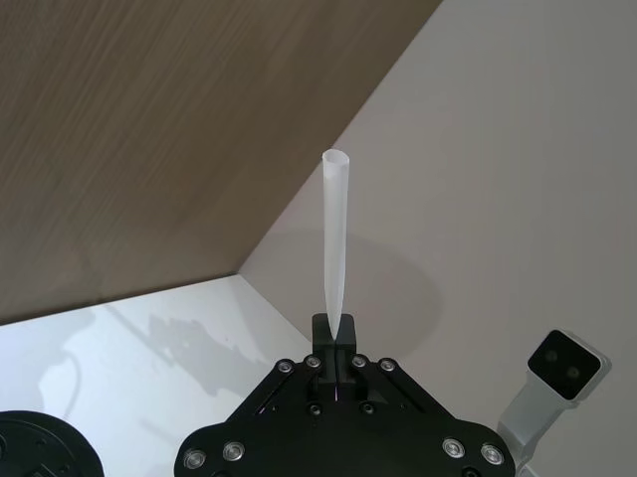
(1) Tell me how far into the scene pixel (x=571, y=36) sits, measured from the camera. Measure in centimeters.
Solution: Around 51.8 centimeters.
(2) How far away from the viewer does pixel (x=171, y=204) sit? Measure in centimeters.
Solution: It's about 44.2 centimeters away.
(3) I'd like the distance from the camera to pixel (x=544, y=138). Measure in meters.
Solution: Close to 0.543 meters.
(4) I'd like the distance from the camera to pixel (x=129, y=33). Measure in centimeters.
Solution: Roughly 26.2 centimeters.
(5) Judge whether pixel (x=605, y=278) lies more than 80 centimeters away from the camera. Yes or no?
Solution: No
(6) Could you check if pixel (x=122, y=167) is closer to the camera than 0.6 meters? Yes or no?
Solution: Yes
